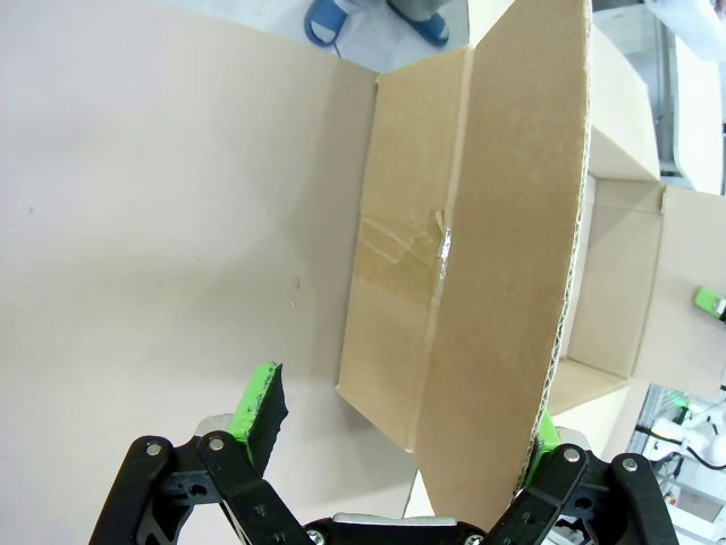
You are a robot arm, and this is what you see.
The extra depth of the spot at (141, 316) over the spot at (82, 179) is 3.4 cm.
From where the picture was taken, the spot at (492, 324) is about 15.5 cm away.
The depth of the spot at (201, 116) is 24.2 cm.
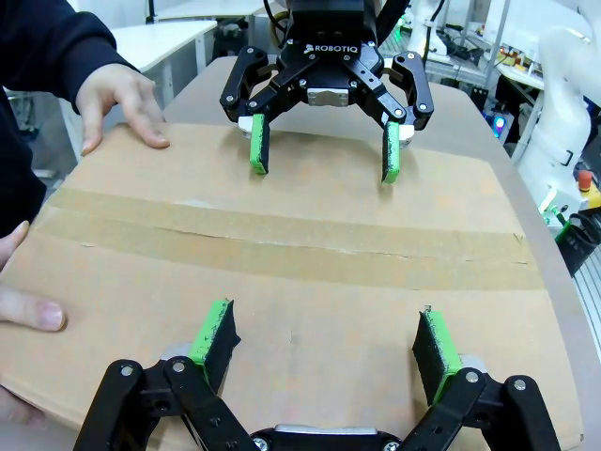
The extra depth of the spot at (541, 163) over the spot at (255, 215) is 31.9 cm.
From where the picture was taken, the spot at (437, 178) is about 24.6 cm away.
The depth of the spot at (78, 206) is 20.6 cm.
